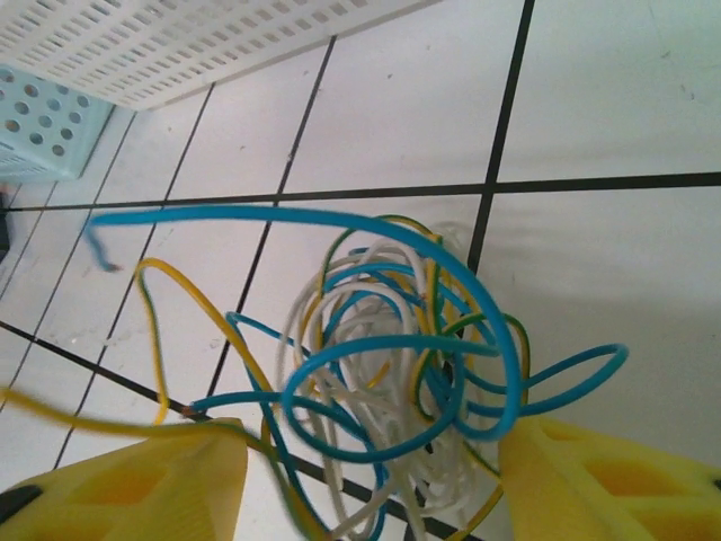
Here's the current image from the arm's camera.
<question>Would turning the camera to the right make the pale blue basket near (53, 123) drift toward the edge of the frame?</question>
<answer>yes</answer>
<question>To drag the pale blue basket near (53, 123) toward the middle of the image, which side of it do you hold, right or left?</question>
<answer>right</answer>
